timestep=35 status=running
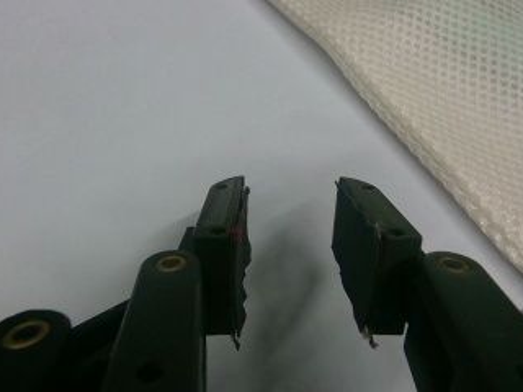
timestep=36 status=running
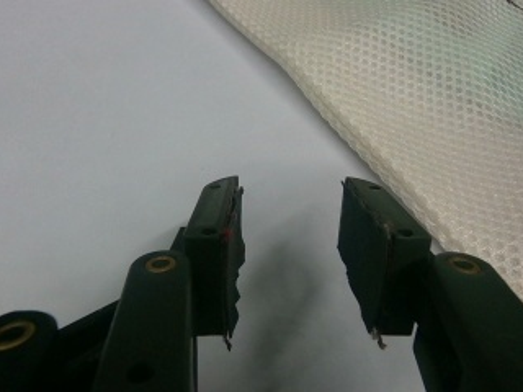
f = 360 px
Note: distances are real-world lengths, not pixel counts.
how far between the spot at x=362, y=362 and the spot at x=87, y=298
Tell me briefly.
The distance is about 9.1cm.

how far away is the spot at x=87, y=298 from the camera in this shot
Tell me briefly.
I'd estimate 11.7cm.

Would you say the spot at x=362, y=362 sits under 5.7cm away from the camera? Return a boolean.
False

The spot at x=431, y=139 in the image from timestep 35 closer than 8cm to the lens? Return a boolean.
False

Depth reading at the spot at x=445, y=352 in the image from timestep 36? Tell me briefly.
6.1cm, roughly.

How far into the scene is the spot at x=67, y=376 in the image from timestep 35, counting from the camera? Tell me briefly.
Looks like 5.7cm.

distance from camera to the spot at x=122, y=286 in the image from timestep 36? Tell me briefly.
Maybe 12.0cm.

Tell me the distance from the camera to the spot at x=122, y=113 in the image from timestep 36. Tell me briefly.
About 15.9cm.

